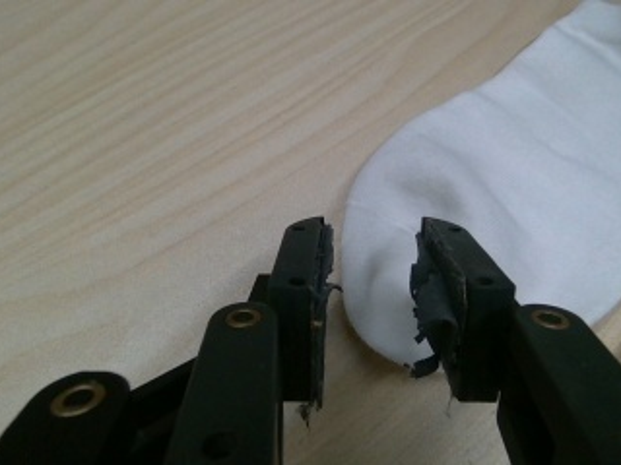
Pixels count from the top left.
### The surface at (557, 291) is how far from the camera, in cm? Round it. Answer in JSON.
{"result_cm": 12}

### Give the 3D distance separating the surface at (129, 225) and the surface at (183, 117). Measure in cm. Round it. Answer in JSON.
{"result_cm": 4}

### Tell me whether the surface at (387, 318) is closer to the camera than the surface at (348, 140). Answer in JSON.
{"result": true}

